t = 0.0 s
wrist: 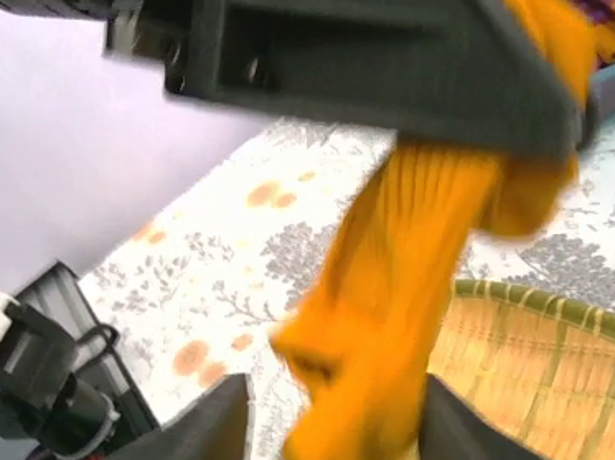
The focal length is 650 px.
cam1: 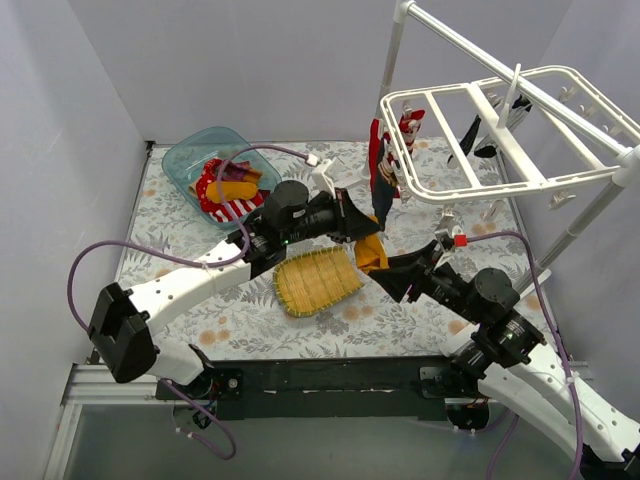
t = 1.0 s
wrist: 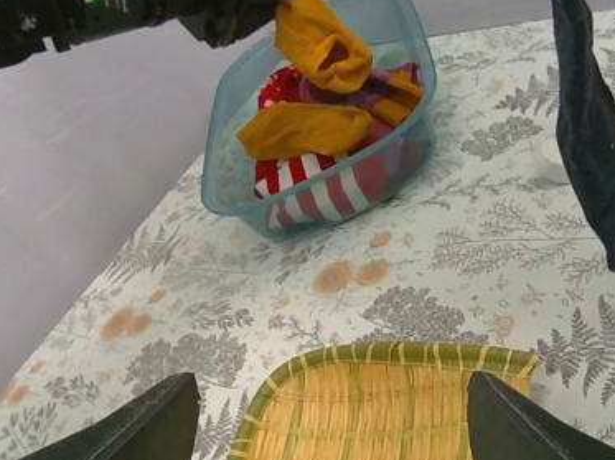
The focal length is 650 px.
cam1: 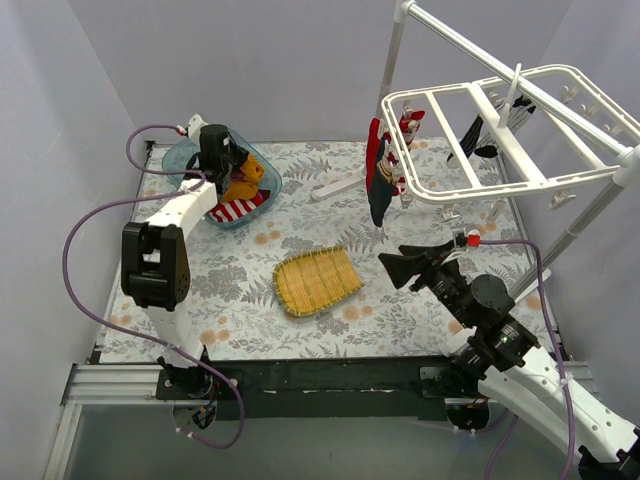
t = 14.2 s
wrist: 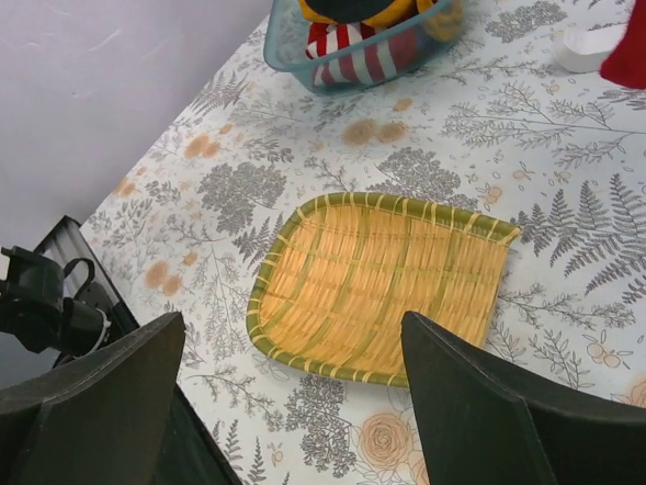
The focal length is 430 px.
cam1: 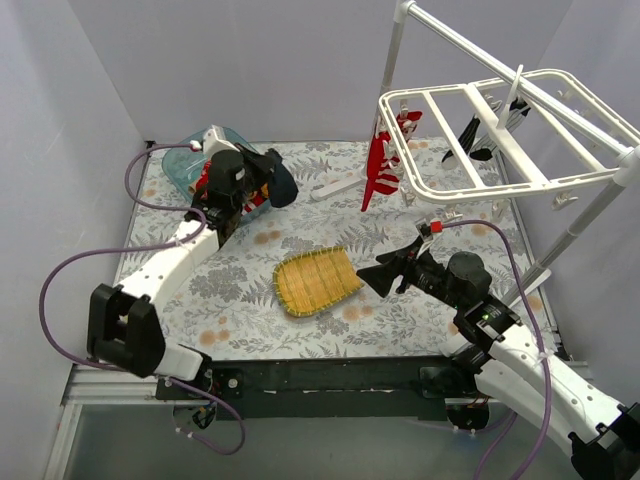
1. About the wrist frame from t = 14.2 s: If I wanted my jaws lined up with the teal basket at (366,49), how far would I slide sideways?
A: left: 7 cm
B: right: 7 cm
B: right: 7 cm
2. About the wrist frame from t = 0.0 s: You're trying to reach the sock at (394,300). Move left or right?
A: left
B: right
B: right
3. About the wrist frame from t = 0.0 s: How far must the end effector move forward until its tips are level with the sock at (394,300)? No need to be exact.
1 cm
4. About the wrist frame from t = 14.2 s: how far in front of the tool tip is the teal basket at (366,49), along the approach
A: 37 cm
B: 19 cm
A: 37 cm
